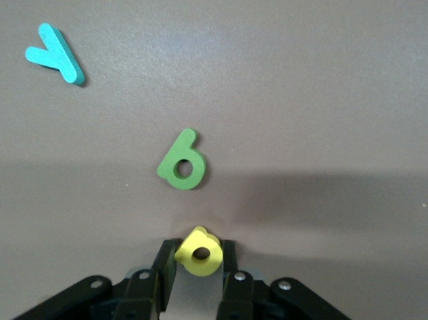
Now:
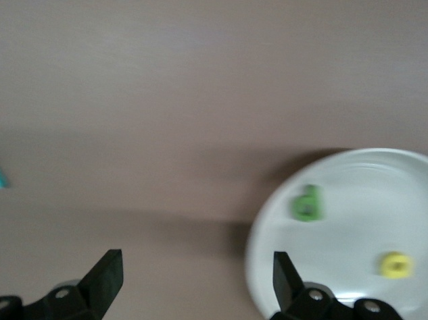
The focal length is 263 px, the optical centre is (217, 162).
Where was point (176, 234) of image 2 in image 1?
[360, 155]
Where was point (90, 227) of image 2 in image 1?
[209, 149]
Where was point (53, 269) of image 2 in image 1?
[144, 225]
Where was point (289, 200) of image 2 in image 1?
out of view
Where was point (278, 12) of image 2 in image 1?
out of view
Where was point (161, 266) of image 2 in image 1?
[330, 216]
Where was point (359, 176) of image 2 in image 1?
out of view
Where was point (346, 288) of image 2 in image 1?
out of view
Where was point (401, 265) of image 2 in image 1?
out of view
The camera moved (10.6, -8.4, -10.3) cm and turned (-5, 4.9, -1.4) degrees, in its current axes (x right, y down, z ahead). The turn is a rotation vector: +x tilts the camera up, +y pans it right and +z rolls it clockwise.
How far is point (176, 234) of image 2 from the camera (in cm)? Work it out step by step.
Match in image 1: (360, 155)
Lens distortion: small
Corrected for the turn = (360, 155) rotated by (5, -4.9, 1.4) degrees = (333, 136)
Shift in x = 333 - 176 = 157 px
Pixels from centre = 333 - 217 = 116 px
Depth = (focal length * move right - pixels from centre * move ahead) / shift = (263 * 10.6 - 116 * (-10.3)) / 157 = (2787.8 - (-1194.8)) / 157 = 3982.6 / 157 = 25.4 cm
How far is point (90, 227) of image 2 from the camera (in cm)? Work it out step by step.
Match in image 1: (209, 149)
Lens distortion: small
Corrected for the turn = (209, 149) rotated by (5, -4.9, 1.4) degrees = (187, 125)
Shift in y = 125 - 227 = -102 px
Pixels from centre = 125 - 162 = -37 px
Depth = (focal length * move down - pixels from centre * move ahead) / shift = (263 * (-8.4) - (-37) * (-10.3)) / (-102) = (-2209.2 - 381.1) / (-102) = -2590.3 / (-102) = 25.4 cm
